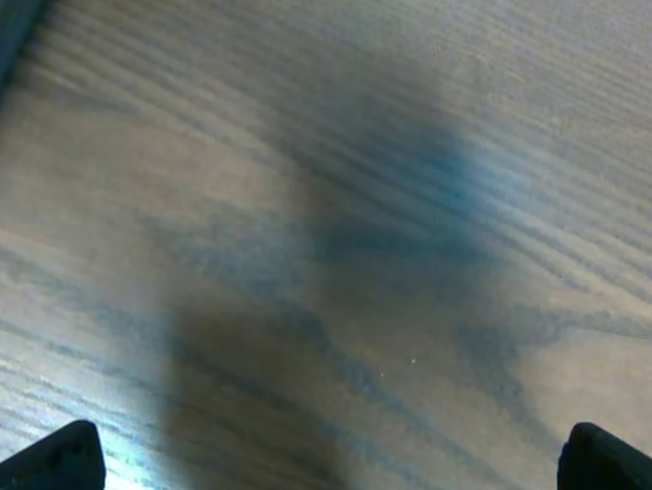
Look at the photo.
Operator: Which is closer to where the photo was taken from, the point at [31, 463] or the point at [332, 48]?
1) the point at [332, 48] 2) the point at [31, 463]
Robot: 2)
Operator: Which is closer to where the photo was taken from, the point at [400, 0] or the point at [51, 170]?
1) the point at [51, 170] 2) the point at [400, 0]
Robot: 1)
Operator: Say the depth of the point at [275, 456].
1) 4.1 inches 2) 7.1 inches 3) 2.4 inches
Robot: 2)
Operator: What is the distance between the camera and the point at [129, 212]?
1) 7.5 inches 2) 3.6 inches
Robot: 1)
Operator: I'd like to know the distance between the point at [51, 170] and the point at [332, 48].
1) 4.5 inches 2) 2.4 inches 3) 8.3 inches
Robot: 1)
Operator: From the viewpoint of this shot, is the point at [22, 161] under 17 inches away?
1) Yes 2) No
Robot: 1)
Operator: How far do you reckon the point at [275, 456] is from the point at [129, 212]?
1) 3.8 inches 2) 9.0 inches 3) 13.9 inches 4) 5.8 inches
Robot: 1)
